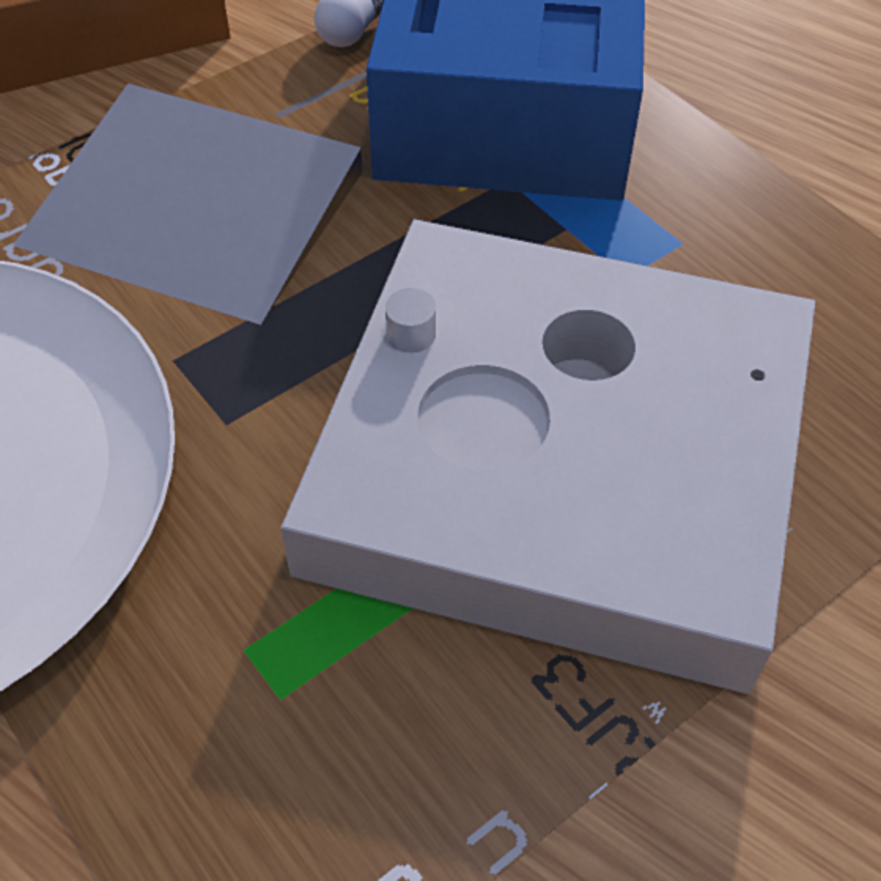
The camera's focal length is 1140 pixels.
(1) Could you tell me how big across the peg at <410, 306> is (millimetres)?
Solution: Roughly 15 mm
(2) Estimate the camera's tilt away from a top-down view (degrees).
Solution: Roughly 36 deg
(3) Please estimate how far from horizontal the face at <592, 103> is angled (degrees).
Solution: Roughly 90 deg
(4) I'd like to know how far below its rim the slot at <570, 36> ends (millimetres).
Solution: Roughly 3 mm
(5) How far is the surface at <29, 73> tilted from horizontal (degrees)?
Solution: Roughly 90 deg
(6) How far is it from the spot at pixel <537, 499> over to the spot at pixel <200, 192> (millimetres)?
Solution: Roughly 182 mm
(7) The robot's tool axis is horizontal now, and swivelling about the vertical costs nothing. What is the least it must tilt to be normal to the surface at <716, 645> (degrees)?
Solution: Roughly 1 deg
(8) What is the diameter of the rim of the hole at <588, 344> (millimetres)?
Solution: Roughly 28 mm
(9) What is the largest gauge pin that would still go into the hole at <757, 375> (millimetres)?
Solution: Roughly 4 mm
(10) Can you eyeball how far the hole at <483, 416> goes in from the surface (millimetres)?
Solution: Roughly 4 mm
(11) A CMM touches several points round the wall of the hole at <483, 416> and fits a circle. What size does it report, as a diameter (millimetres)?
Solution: Roughly 37 mm
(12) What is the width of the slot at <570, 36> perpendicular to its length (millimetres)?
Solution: Roughly 20 mm
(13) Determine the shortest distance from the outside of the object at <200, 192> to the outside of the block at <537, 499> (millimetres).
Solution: Roughly 38 mm
